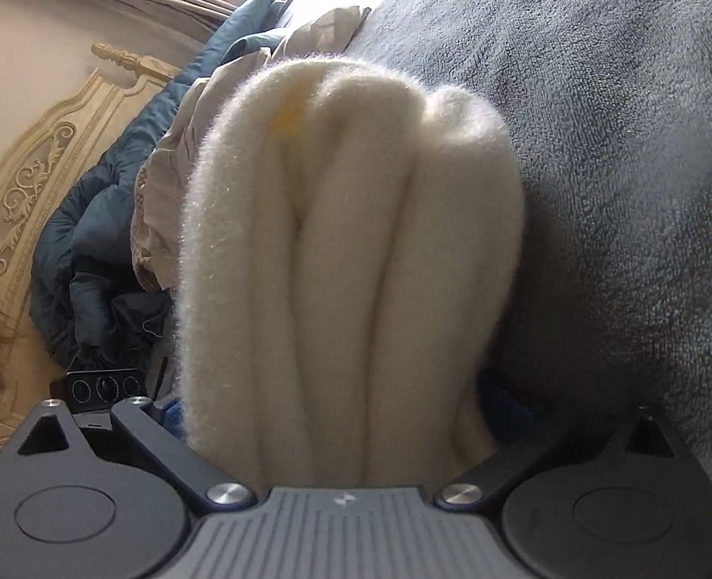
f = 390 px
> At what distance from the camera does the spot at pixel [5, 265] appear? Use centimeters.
102.8 centimeters
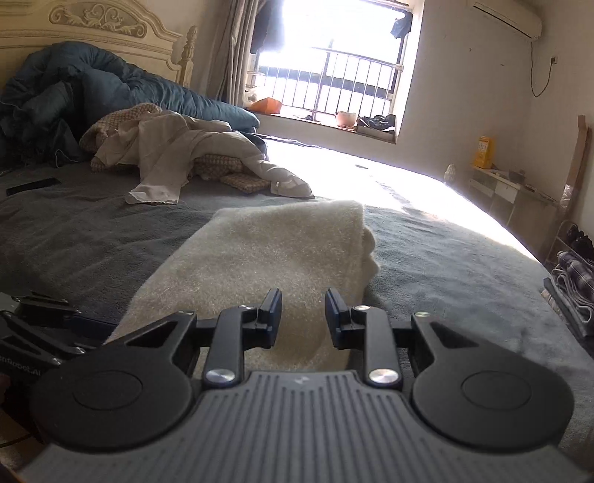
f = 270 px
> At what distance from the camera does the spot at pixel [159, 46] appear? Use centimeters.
140.2 centimeters
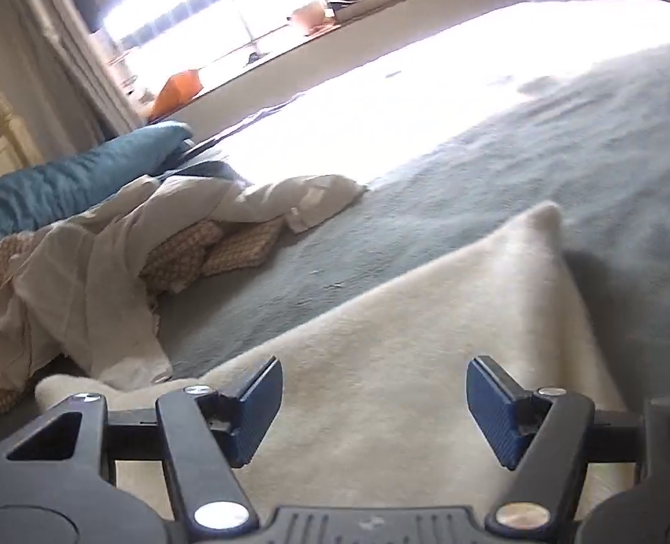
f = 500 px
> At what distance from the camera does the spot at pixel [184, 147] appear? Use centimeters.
164.0 centimeters
